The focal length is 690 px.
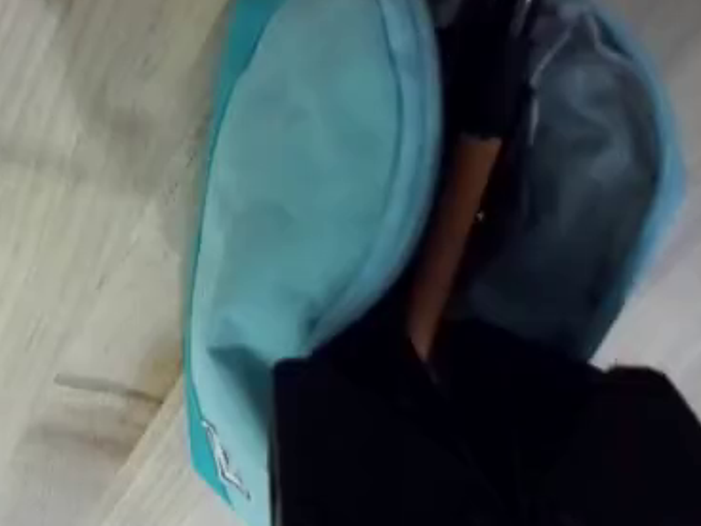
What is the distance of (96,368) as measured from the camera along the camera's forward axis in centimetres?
26.3

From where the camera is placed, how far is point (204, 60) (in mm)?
204

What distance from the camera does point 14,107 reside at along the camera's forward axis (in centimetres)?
19.7

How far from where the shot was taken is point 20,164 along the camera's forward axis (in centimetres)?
20.8

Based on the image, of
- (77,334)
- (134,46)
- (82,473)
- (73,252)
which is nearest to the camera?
(134,46)

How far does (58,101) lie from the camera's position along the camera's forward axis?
20.0 centimetres

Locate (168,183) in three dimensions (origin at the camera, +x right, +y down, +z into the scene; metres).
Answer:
(-0.060, -0.026, 0.225)

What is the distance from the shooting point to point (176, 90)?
0.21 m

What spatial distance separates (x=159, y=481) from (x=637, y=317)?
8.85 inches

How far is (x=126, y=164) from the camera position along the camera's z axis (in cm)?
21.7

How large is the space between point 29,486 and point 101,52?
0.20 m

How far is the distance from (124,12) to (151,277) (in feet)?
0.31

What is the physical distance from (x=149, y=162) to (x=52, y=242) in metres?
0.04

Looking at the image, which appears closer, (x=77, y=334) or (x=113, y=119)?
(x=113, y=119)

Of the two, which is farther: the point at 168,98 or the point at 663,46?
the point at 663,46

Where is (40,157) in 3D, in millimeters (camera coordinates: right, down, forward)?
(-97, -33, 208)

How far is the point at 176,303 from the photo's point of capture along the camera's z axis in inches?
10.00
